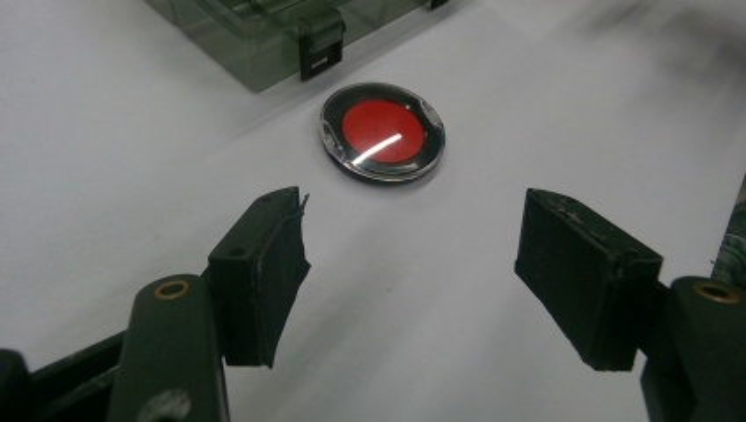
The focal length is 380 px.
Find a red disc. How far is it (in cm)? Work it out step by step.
Pixel: (382, 127)
Edges: (343, 131), (423, 131)
Size in the image = 423 − 343 = 80 px
Physical size ≈ 3.9 cm
Distance from the camera = focal length × physical size ÷ size in the image = 380 × 3.9 ÷ 80 = 18.5 cm
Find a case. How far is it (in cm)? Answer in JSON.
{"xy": [270, 39], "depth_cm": 17.0}
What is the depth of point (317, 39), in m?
0.181
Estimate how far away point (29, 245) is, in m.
0.138
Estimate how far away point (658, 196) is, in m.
0.206
